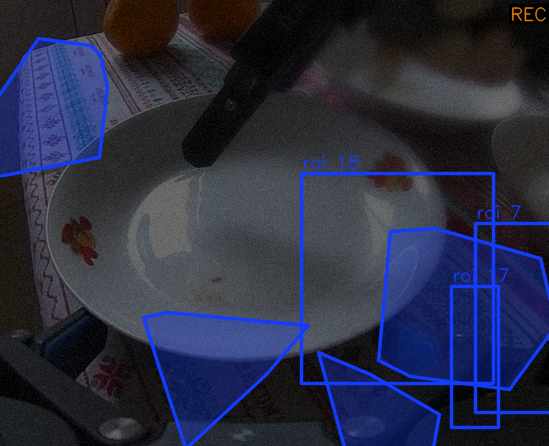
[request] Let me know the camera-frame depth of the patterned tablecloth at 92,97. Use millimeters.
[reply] 311 mm
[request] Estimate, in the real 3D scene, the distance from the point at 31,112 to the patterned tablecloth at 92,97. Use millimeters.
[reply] 57 mm
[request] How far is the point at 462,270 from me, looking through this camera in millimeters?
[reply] 192 mm
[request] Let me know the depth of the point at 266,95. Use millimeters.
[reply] 168 mm
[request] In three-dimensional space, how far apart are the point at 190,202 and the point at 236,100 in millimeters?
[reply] 59 mm
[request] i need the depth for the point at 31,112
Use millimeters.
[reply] 300 mm
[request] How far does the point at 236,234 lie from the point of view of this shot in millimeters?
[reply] 190 mm
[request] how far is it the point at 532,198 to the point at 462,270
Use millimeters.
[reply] 94 mm
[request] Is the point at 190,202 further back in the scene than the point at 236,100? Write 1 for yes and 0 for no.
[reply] 1
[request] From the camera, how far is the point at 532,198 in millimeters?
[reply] 233 mm
